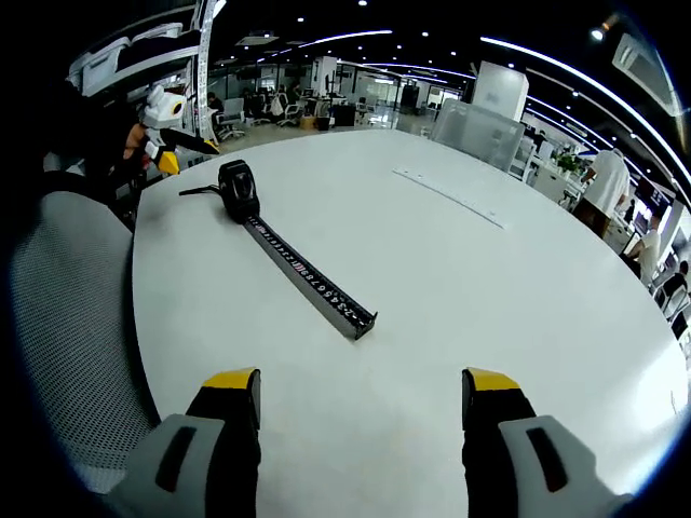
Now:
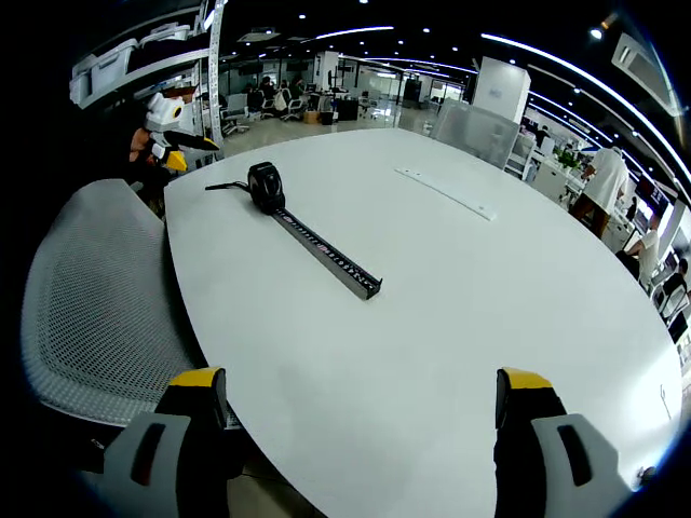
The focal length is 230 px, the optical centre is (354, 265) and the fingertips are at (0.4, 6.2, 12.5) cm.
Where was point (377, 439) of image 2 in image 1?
out of view
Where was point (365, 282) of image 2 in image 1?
[353, 316]
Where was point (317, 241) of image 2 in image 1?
[293, 257]
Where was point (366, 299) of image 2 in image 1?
[354, 339]
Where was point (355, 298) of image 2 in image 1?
[340, 336]
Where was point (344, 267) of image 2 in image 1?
[326, 294]
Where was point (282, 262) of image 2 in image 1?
[248, 285]
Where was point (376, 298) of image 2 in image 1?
[367, 338]
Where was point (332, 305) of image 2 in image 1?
[307, 348]
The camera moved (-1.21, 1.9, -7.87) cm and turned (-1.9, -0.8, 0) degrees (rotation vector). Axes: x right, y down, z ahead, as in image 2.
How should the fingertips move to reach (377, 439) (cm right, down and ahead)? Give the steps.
In image 1: out of view, so can't triangulate
Depth by eye ≈ 17.2 cm
Right of the camera ≈ 2.2 cm
Down from the camera ≈ 16.7 cm
From the fingertips = (right, down, depth) - fingertips = (2.2, 16.7, 17.2) - (0.4, 6.2, 12.5) = (1.8, 10.5, 4.7) cm
If I closed now, would that point be between the fingertips? no
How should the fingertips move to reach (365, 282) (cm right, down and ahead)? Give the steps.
In image 1: (353, 316)
Lens distortion: small
Without the rotation = (353, 316) rotated by (1.9, 0.8, 0) degrees = (356, 308)
Shift in y = 308 - 282 = 26 px
Pixels from centre = 308 - 265 = 43 px
Depth = (focal length · move down - pixels from centre · move ahead) / shift = (230 · 1.9 - 43 · (-7.87)) / 26 = (437 - (-338.41)) / 26 = 775.41 / 26 = 29.8 cm
Right of the camera = (x - centre x) · depth / focal length = (365 - 354) · 29.8 / 230 = 1.4 cm
Down from the camera = (y - centre y) · depth / focal length = (282 - 265) · 29.8 / 230 = 2.2 cm
From the fingertips = (right, down, depth) - fingertips = (1.4, 2.2, 29.8) - (0.4, 6.2, 12.5) = (1.0, -4.0, 17.3) cm
If I closed now, would that point be between the fingertips? no
